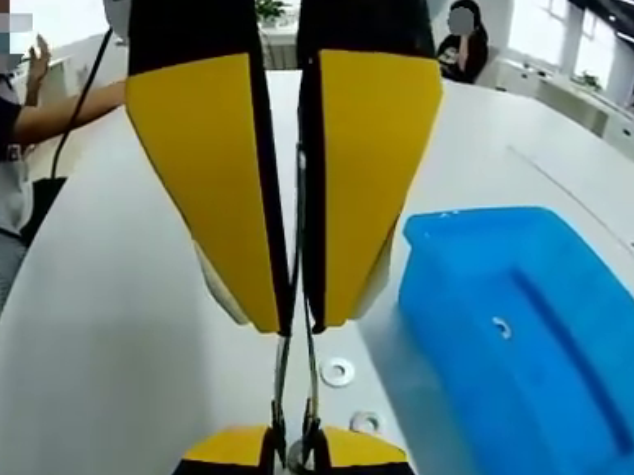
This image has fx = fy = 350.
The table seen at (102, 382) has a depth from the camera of thirteen centimetres.
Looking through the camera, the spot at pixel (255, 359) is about sixteen centimetres away.
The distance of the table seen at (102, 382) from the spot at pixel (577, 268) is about twenty-seven centimetres.
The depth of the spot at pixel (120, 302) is eighteen centimetres.
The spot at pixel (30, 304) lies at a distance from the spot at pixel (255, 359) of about sixteen centimetres.
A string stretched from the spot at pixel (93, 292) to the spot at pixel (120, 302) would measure two centimetres.
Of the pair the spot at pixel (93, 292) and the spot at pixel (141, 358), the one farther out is the spot at pixel (93, 292).
